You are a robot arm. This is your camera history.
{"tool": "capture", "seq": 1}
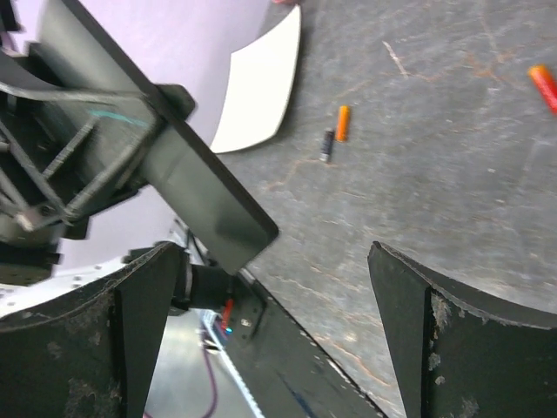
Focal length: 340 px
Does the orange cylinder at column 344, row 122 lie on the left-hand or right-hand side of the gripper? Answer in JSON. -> {"estimate": "right"}
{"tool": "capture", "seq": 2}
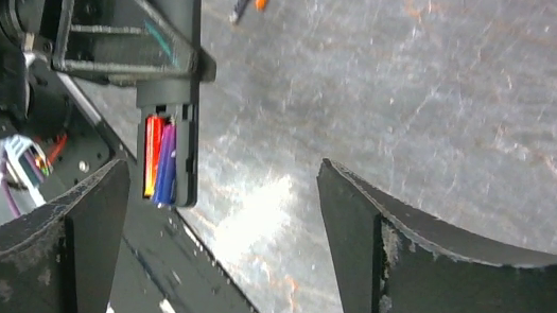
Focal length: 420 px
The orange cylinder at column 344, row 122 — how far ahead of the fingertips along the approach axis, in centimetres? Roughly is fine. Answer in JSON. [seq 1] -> {"estimate_cm": 25}
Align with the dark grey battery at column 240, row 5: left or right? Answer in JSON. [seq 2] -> {"estimate": "right"}
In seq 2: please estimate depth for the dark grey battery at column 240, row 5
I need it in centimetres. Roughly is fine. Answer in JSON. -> {"estimate_cm": 45}
